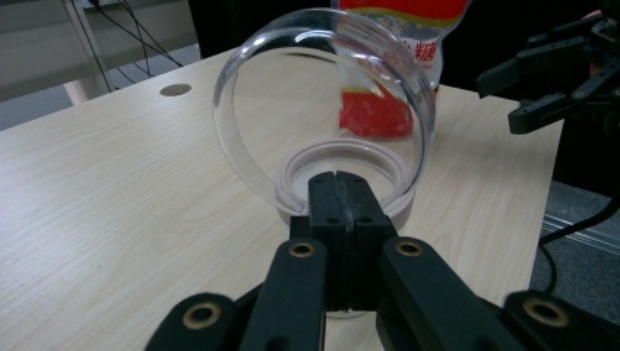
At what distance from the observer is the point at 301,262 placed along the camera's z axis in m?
0.069

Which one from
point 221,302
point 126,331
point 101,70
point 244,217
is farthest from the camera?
point 101,70

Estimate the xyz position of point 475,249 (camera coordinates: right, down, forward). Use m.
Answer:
(0.132, 0.059, 0.252)

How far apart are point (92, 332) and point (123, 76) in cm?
148.3

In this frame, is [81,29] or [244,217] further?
[81,29]

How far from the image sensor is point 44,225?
278 mm

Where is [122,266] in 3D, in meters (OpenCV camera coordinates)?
(-0.146, 0.071, 0.244)

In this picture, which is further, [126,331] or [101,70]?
[101,70]

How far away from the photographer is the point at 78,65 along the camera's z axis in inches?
48.98

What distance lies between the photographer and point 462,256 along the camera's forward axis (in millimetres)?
247

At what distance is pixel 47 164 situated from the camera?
13.78 inches

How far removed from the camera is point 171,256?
25.2 centimetres

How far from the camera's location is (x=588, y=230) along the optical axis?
0.971m

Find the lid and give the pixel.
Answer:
(322, 103)

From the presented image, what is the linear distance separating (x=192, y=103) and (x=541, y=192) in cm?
44.6

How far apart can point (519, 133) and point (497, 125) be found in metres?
0.156

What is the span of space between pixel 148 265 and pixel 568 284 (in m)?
1.041

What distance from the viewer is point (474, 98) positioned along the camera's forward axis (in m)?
0.458
